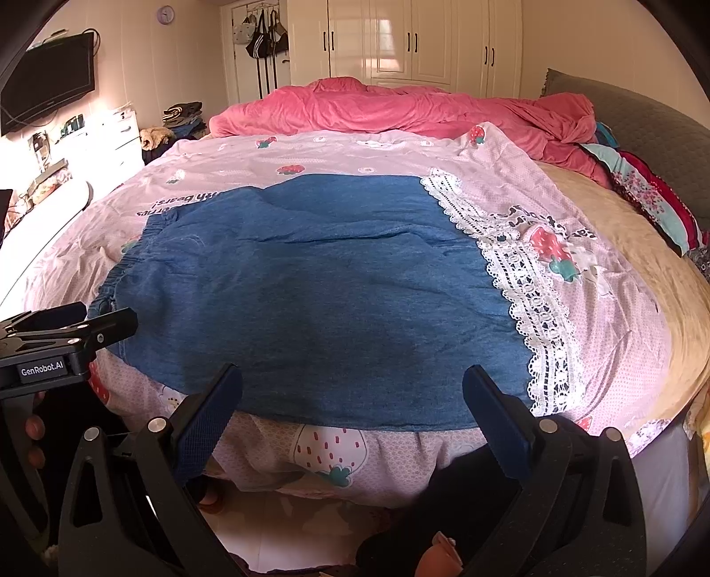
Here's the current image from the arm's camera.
[request] Checking: how far is point x=248, y=77 from point x=389, y=465? [m] Just the number.
[reply] 3.787
[request] Checking: how far is point x=146, y=151 from point x=186, y=160? [m] Just the number.
[reply] 1.107
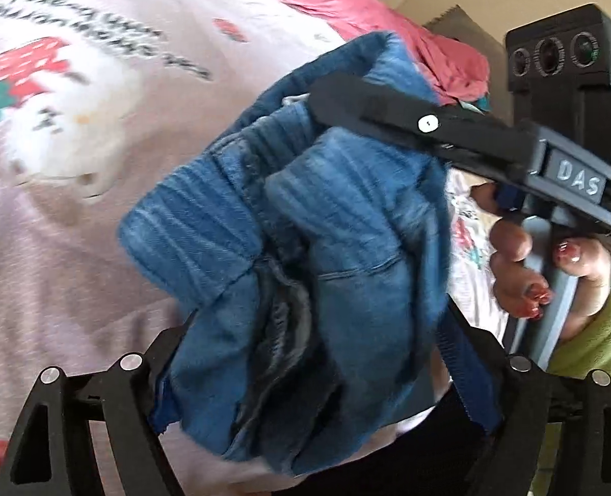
[request] Checking: how far is point x=333, y=22 from point x=513, y=53? [m] Just the number.
[reply] 0.759
[request] Checking: how far is point x=582, y=100 from point x=203, y=407? [m] Just the number.
[reply] 0.207
